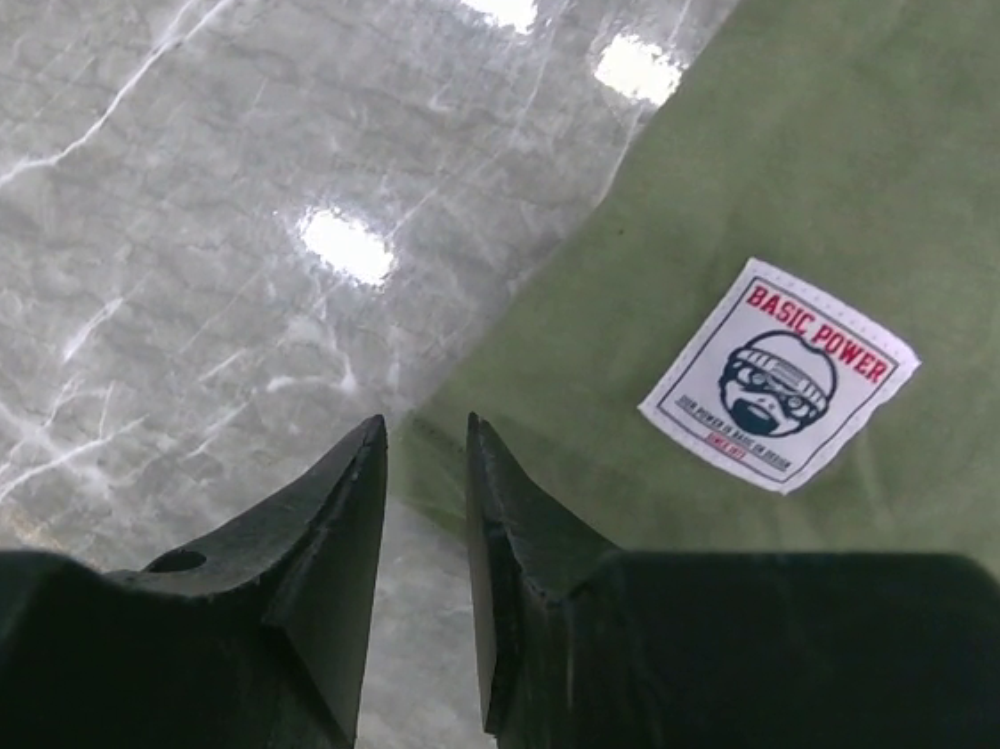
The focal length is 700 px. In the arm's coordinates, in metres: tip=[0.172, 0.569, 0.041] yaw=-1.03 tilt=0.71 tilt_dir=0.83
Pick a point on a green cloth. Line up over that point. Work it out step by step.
Green cloth: pixel (828, 144)
Spot straight below the gripper: (448, 409)
Error right in the image ~ 0.078 m
Error up in the image ~ 0.060 m
Image right, in the arm's axes = (cos(yaw), sin(yaw)) = (cos(-1.03), sin(-1.03)) = (0.515, -0.857)
Image up, in the arm's axes = (-sin(yaw), cos(yaw)) = (0.857, 0.515)
Move = error right * image right + error up * image up = 0.078 * (0.515, -0.857) + 0.060 * (0.857, 0.515) = (0.092, -0.036) m
Target = tip + move = (0.172, 0.569) + (0.092, -0.036) = (0.264, 0.533) m
Distance to move = sqrt(0.092**2 + (-0.036)**2) = 0.099 m
Lined up before the move (within 0.02 m)? 0.099 >= 0.02, so no
